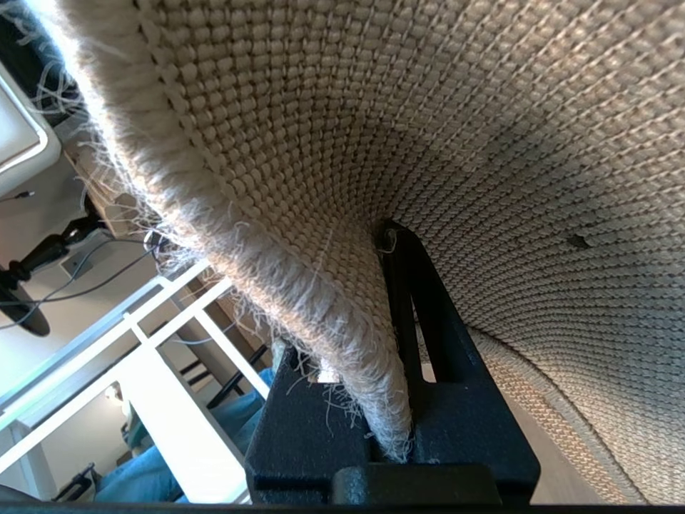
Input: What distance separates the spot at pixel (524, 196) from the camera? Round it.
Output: The camera is 14 centimeters from the spot at pixel (524, 196).
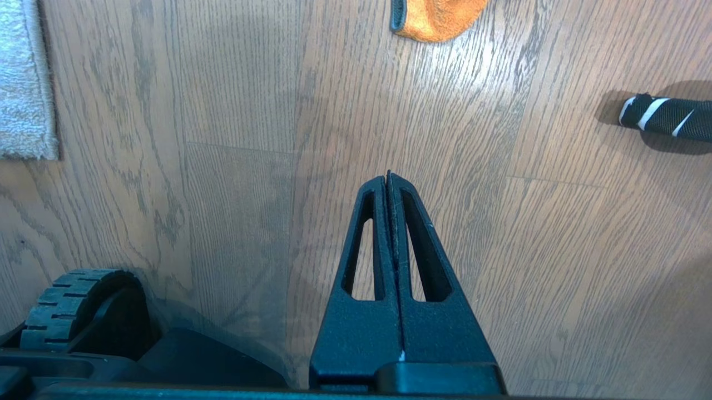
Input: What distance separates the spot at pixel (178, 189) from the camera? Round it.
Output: The camera is 44 centimeters from the spot at pixel (178, 189).
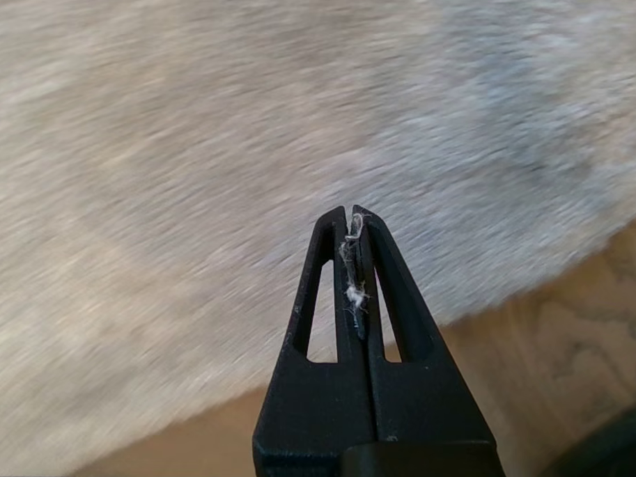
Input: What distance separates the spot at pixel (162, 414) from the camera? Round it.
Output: The camera is 36 centimeters from the spot at pixel (162, 414).
